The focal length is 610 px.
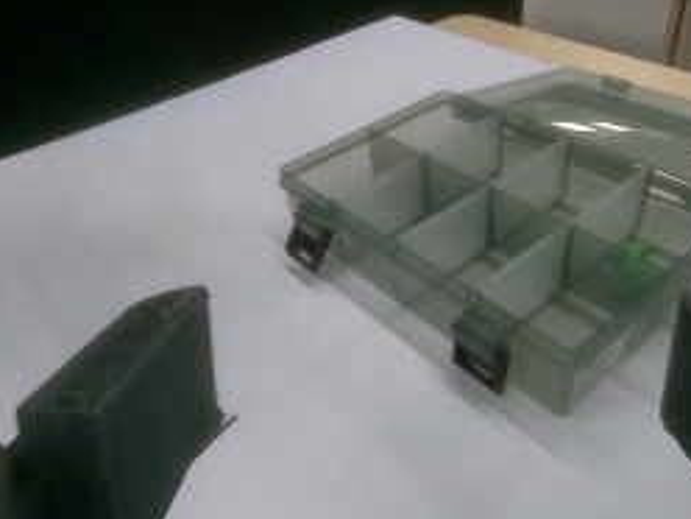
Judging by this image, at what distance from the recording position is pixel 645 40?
1899 mm

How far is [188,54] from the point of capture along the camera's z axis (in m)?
0.967

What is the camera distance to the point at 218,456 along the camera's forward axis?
245 mm

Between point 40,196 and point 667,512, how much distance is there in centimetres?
41.2

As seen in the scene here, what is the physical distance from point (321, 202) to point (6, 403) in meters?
0.173

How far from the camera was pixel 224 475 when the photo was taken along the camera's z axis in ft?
0.782

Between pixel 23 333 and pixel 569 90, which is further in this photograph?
pixel 569 90

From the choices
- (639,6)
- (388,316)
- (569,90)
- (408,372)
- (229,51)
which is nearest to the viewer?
(408,372)

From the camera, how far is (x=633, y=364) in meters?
0.250

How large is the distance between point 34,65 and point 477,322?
83.4 centimetres

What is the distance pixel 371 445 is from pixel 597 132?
10.55 inches

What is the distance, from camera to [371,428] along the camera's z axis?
0.245 meters

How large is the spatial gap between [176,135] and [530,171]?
0.281 m

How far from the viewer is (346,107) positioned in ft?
1.563

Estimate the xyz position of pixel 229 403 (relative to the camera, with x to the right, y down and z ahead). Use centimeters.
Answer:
(-5.0, 6.3, 26.6)

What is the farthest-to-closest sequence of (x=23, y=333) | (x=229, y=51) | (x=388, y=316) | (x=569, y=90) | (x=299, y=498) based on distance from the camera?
(x=229, y=51) → (x=569, y=90) → (x=23, y=333) → (x=388, y=316) → (x=299, y=498)

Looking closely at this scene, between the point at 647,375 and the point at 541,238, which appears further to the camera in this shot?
the point at 541,238

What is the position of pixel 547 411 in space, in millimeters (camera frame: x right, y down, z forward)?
(82, 62, 238)

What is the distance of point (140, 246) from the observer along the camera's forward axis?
1.208 ft

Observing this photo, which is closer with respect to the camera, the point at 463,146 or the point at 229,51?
the point at 463,146

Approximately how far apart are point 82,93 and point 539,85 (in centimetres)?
71.2

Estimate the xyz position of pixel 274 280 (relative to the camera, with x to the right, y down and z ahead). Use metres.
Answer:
(-0.037, 0.011, 0.327)

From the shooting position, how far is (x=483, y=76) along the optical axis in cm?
49.1
